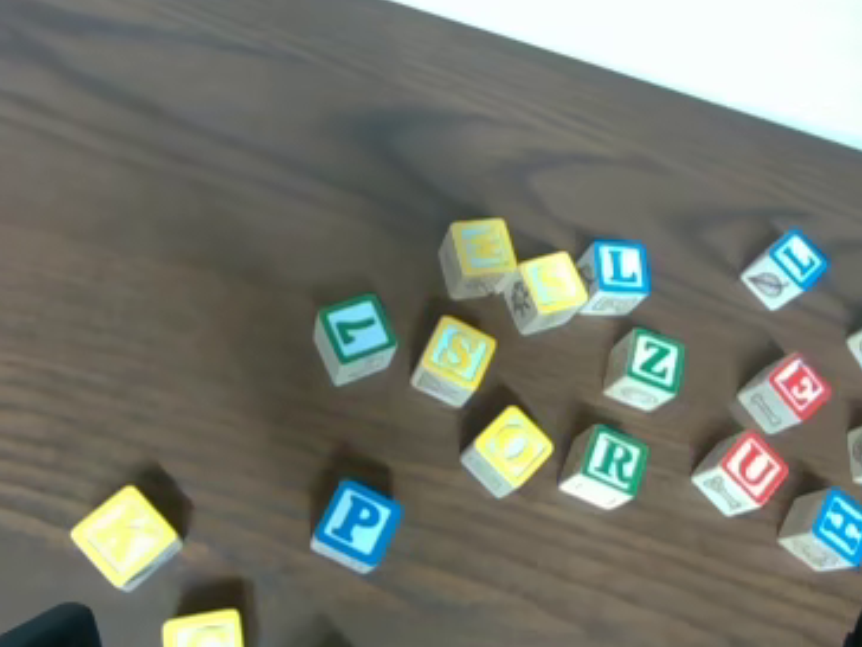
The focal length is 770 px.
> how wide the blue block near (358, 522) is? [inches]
around 1.1 inches
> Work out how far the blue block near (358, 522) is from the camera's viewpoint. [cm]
around 33.7 centimetres
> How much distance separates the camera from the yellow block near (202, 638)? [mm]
around 306 millimetres
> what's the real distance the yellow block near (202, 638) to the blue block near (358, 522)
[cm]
around 7.8 centimetres
